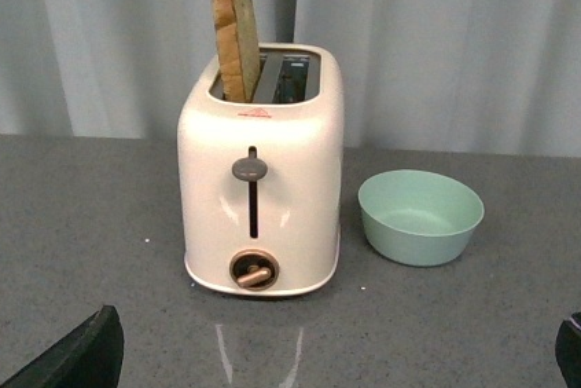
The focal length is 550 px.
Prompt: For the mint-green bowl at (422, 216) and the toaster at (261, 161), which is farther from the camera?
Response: The mint-green bowl.

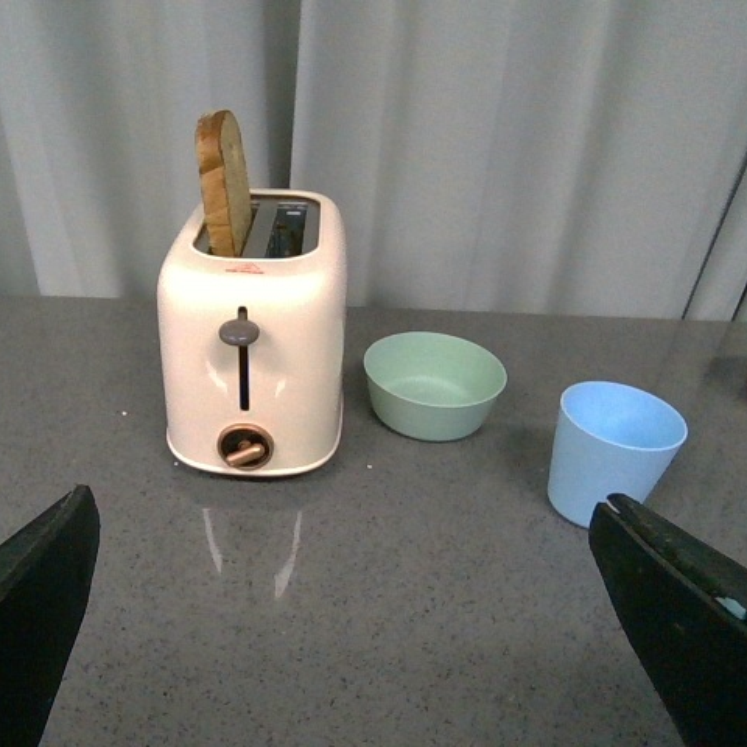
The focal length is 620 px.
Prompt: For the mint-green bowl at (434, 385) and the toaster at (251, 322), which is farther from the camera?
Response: The mint-green bowl.

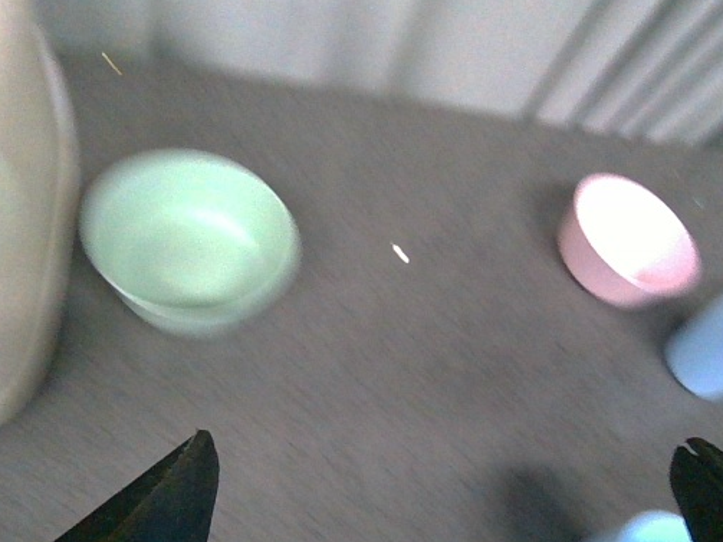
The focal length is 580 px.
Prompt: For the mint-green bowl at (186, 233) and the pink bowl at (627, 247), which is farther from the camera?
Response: The pink bowl.

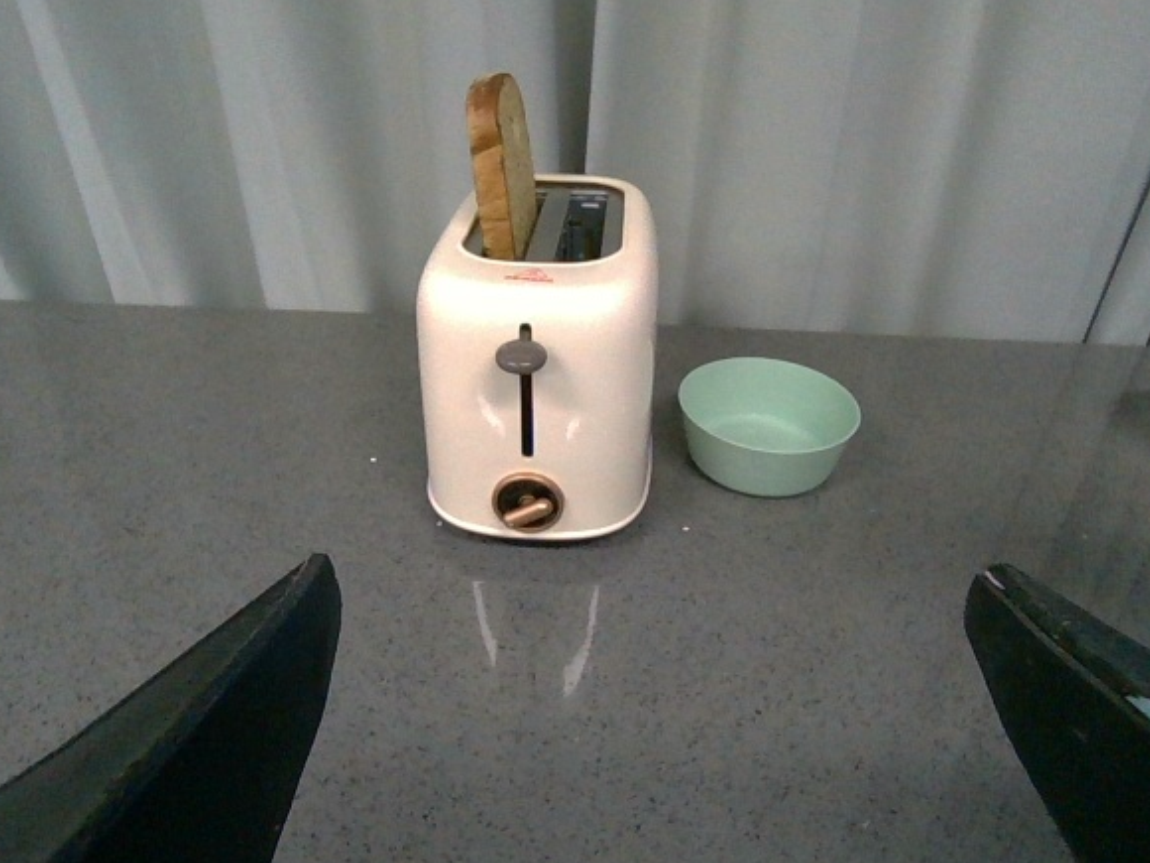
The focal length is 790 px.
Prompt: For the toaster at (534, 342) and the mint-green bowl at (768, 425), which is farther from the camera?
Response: The mint-green bowl.

